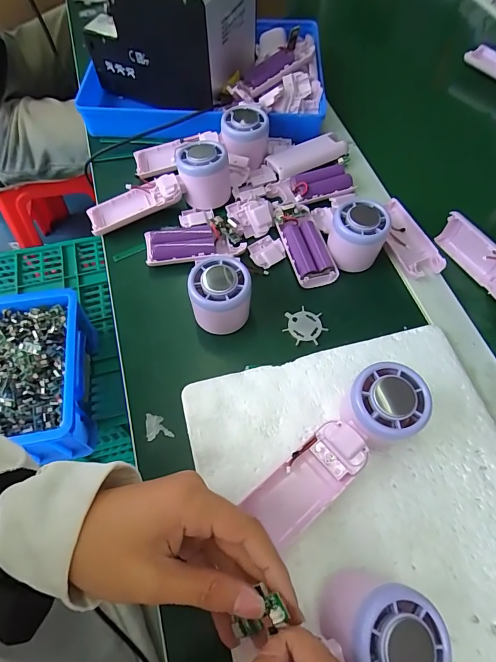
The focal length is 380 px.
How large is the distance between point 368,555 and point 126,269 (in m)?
0.34

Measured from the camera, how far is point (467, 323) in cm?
38.2

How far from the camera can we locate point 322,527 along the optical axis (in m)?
0.28

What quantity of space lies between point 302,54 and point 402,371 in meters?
0.44

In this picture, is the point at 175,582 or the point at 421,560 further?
the point at 421,560

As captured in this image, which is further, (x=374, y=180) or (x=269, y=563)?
(x=374, y=180)

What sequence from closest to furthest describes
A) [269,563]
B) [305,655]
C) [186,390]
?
[305,655] → [269,563] → [186,390]

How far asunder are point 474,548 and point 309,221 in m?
0.33

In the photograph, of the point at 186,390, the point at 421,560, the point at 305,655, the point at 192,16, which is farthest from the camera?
the point at 192,16

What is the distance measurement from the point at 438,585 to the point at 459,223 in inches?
13.14

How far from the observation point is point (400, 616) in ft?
0.68

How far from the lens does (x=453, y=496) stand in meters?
0.29

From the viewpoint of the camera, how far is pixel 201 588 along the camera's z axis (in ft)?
0.69

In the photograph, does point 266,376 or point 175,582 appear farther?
point 266,376

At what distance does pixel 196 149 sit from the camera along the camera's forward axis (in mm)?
420

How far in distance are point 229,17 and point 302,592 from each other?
0.56 m

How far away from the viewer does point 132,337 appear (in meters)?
0.39

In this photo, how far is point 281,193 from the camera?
460 millimetres

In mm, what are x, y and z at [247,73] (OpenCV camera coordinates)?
(-1, -344, 513)

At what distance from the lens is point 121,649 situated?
32.8 centimetres

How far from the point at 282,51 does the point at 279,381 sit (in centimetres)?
44.2

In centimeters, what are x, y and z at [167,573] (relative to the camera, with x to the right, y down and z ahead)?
(-4.4, 13.3, 21.1)

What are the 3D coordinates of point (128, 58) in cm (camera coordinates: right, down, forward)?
(-14.5, -33.2, 46.7)
